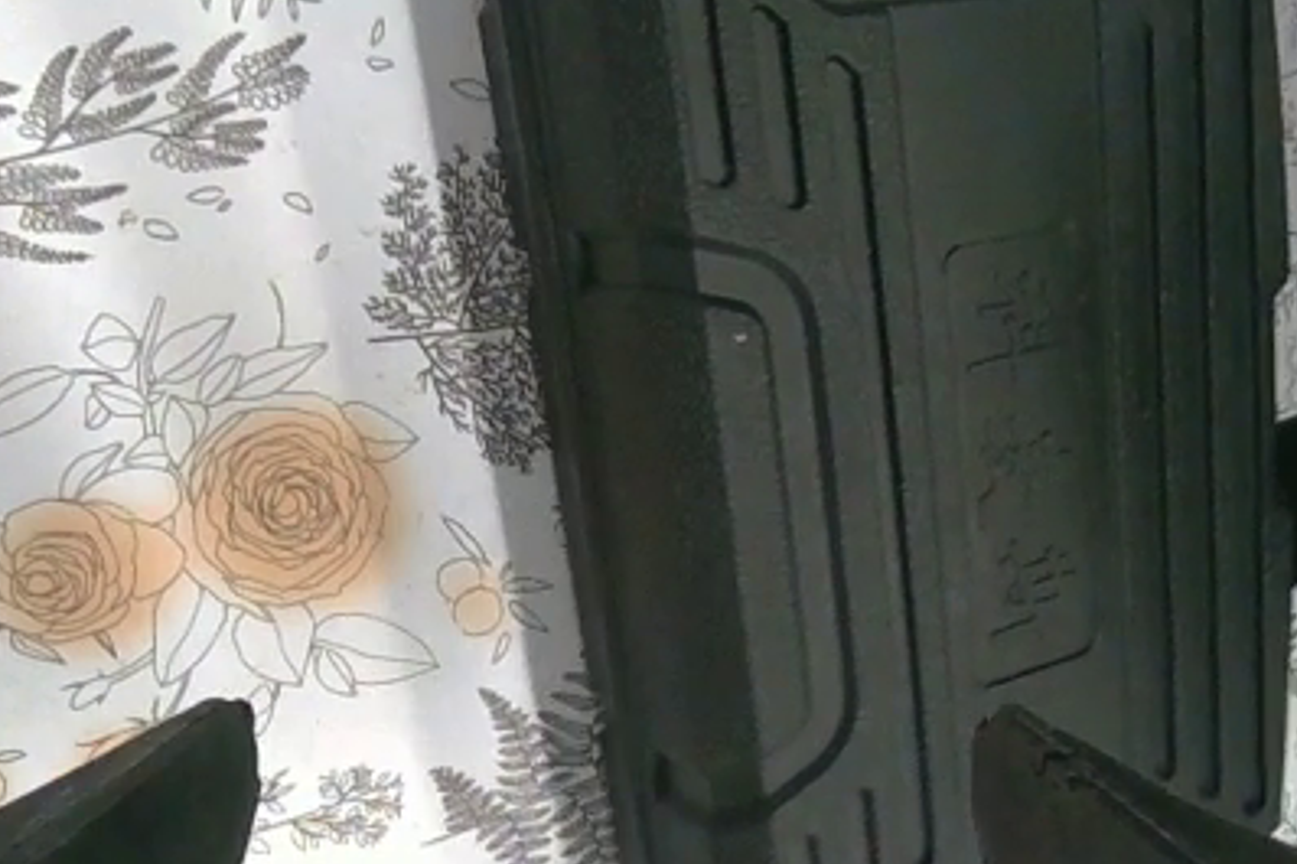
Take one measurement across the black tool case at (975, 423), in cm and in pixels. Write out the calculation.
True size ≈ 14.8 cm
Edge pixels: (558, 456), (1269, 401)
Apparent size = √((1269 − 558)² + (456 − 401)²) = 713 px
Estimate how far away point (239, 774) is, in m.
0.146
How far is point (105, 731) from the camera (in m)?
0.233
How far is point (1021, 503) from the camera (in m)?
0.238
